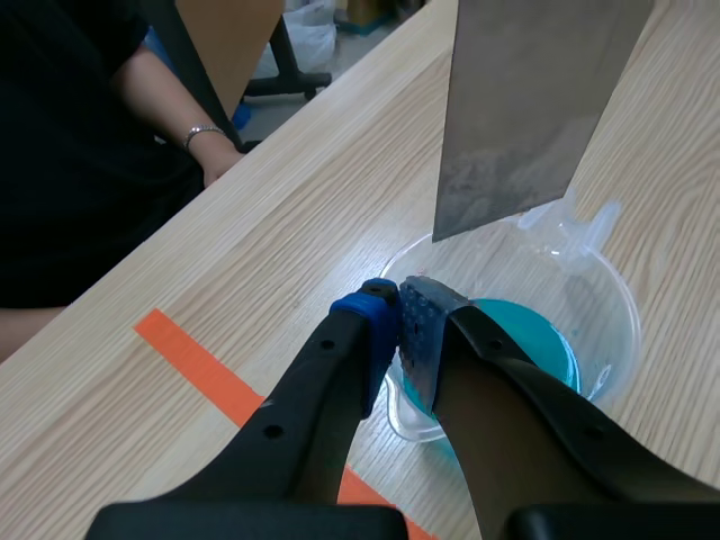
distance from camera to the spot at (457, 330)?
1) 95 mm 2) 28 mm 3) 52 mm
1
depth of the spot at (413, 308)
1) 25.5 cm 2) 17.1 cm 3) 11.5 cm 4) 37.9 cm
3
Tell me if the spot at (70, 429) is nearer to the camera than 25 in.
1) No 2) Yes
2
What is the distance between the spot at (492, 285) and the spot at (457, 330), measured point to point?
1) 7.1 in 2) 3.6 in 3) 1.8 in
1
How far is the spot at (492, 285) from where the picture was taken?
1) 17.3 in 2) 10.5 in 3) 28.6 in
2
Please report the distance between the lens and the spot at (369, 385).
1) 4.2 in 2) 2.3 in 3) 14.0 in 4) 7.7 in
1
